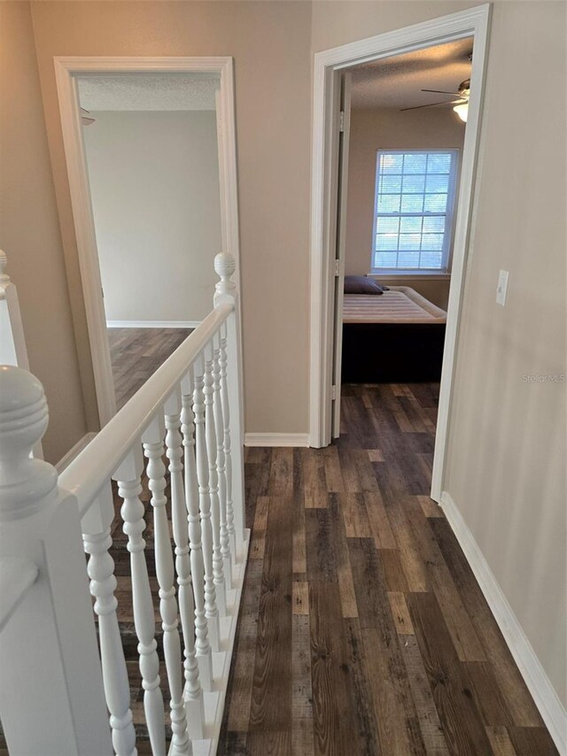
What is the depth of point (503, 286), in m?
1.797
